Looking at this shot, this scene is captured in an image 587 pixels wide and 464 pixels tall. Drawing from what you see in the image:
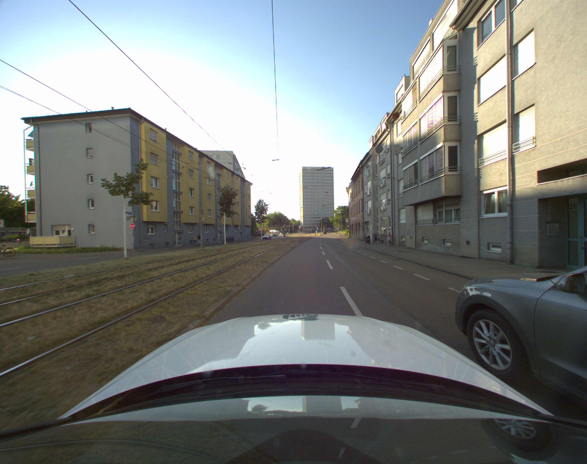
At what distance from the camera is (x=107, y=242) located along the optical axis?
24.2 metres

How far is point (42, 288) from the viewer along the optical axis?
561 cm

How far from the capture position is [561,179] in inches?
282

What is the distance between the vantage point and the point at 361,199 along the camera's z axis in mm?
37116

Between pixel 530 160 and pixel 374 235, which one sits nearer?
pixel 530 160

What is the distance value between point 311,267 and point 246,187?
50883mm

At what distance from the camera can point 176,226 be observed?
30.9 m

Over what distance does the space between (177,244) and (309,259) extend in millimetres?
26049

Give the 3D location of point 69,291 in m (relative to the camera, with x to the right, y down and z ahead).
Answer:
(-5.21, 1.38, 5.02)

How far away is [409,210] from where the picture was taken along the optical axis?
1858 cm

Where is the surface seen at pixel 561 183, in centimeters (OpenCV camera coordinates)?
(865, -152, 721)

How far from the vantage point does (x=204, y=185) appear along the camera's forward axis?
37222 millimetres

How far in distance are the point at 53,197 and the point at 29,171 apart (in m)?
4.66

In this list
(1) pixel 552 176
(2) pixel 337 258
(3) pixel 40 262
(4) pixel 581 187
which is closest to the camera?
(4) pixel 581 187

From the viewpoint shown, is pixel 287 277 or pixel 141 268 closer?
pixel 287 277

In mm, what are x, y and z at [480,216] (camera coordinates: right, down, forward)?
(8977, -712, 10773)

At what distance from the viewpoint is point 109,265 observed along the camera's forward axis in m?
9.61

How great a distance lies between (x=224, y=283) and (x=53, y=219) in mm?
32154

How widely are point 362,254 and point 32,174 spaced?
37917mm

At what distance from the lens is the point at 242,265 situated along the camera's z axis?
921 cm

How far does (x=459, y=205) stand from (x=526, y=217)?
4.15 metres

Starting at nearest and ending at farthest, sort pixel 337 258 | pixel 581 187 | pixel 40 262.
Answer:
pixel 581 187 < pixel 337 258 < pixel 40 262
